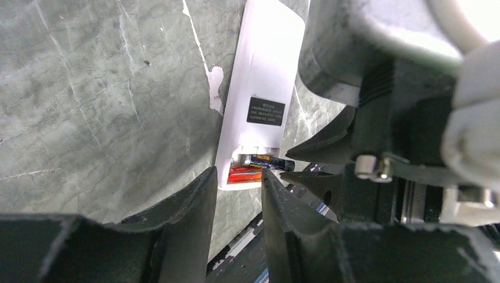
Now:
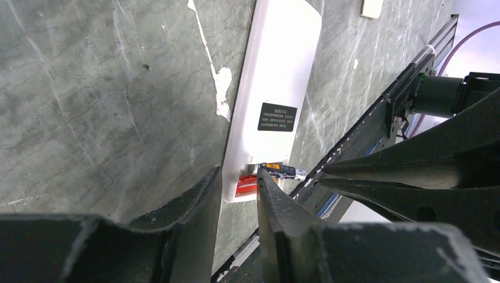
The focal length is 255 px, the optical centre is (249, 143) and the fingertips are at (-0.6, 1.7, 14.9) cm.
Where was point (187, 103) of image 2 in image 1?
[183, 96]
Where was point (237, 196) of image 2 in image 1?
[229, 183]
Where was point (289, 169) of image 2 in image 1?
[279, 161]
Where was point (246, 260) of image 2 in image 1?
[242, 251]
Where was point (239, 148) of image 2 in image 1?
[230, 138]
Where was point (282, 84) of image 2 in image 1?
[269, 81]
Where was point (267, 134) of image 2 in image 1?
[257, 127]
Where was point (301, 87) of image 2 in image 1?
[287, 85]
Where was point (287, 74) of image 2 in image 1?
[274, 72]
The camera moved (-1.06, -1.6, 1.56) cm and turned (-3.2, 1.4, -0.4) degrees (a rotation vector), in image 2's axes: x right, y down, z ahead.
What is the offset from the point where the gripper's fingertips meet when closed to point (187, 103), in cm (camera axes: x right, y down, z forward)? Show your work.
In image 1: (183, 96)
Lens distortion: small
Without the rotation = (183, 96) rotated by (3.2, -1.4, 0.4) degrees = (176, 80)
Shift in y = 80 - 103 = -23 px
Pixels from centre = 80 - 143 = -63 px
Depth = (focal length * move down - pixels from centre * move ahead) / shift = (255 * (-1.6) - (-63) * 1.56) / (-23) = (-408 - (-98.28)) / (-23) = -309.72 / (-23) = 13.5 cm
Right of the camera = (x - centre x) * depth / focal length = (187 - 249) * 13.5 / 255 = -3.3 cm
Down from the camera = (y - centre y) * depth / focal length = (103 - 143) * 13.5 / 255 = -2.1 cm
Offset = (right, down, depth) - fingertips = (-3.3, -2.1, 13.5) - (-0.6, 1.7, 14.9) = (-2.7, -3.8, -1.4) cm
Between the fingers? no
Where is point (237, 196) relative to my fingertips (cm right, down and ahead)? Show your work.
In image 1: (229, 183)
Lens distortion: small
Without the rotation = (229, 183) rotated by (3.2, -1.4, 0.4) degrees = (223, 168)
Shift in y = 168 - 196 = -28 px
Pixels from centre = 168 - 143 = 25 px
Depth = (focal length * move down - pixels from centre * move ahead) / shift = (255 * (-1.6) - 25 * 1.56) / (-28) = (-408 - 39) / (-28) = -447 / (-28) = 16.0 cm
Right of the camera = (x - centre x) * depth / focal length = (237 - 249) * 16.0 / 255 = -0.8 cm
Down from the camera = (y - centre y) * depth / focal length = (196 - 143) * 16.0 / 255 = 3.3 cm
Offset = (right, down, depth) - fingertips = (-0.8, 3.3, 16.0) - (-0.6, 1.7, 14.9) = (-0.2, 1.6, 1.1) cm
Between the fingers? no
